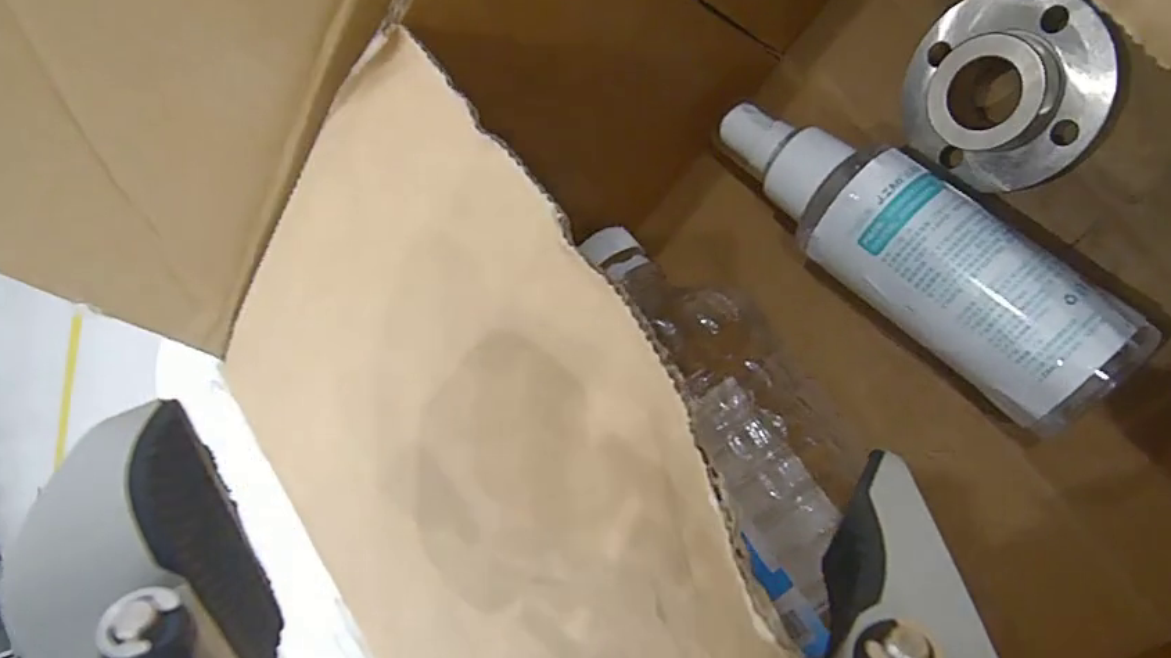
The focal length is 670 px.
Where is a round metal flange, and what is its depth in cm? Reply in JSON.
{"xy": [1009, 81], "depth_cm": 18.7}
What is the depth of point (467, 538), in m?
0.141
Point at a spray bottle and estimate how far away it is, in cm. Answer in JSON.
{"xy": [961, 281], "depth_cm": 17.8}
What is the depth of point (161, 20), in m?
0.140
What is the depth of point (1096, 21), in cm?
16.8
